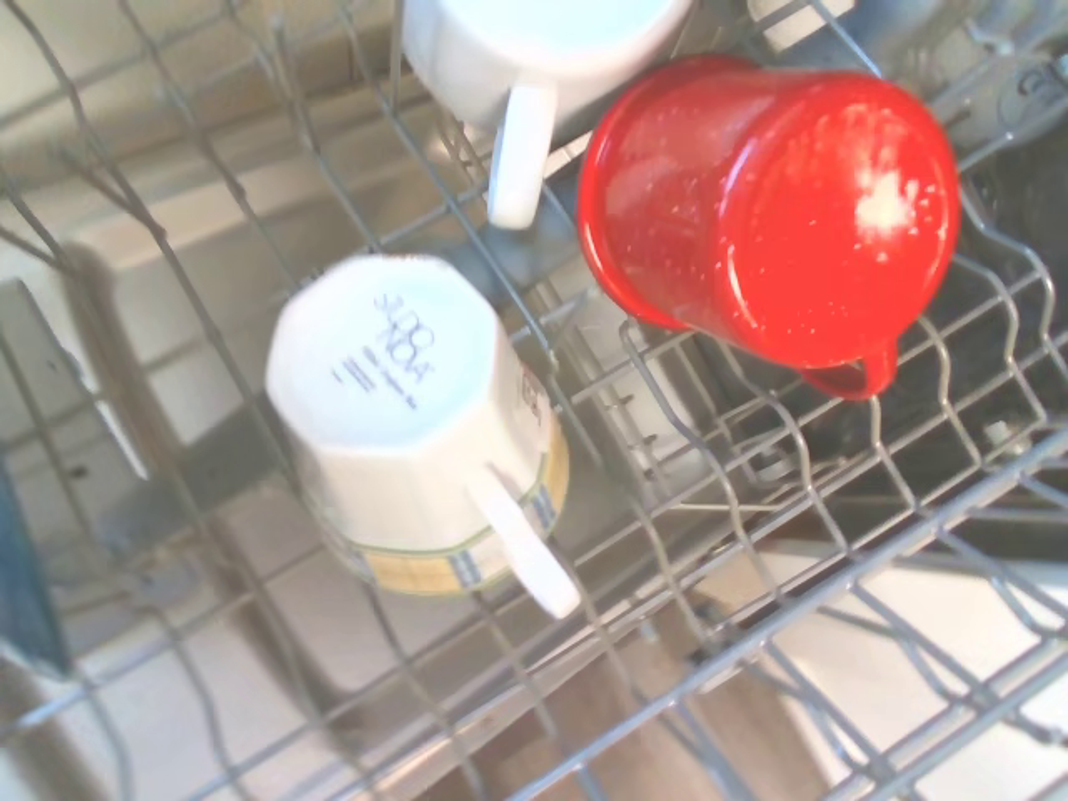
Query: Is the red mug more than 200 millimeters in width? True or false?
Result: false
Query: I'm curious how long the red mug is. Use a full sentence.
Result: Tip to tip, the red mug measures about 115 millimeters.
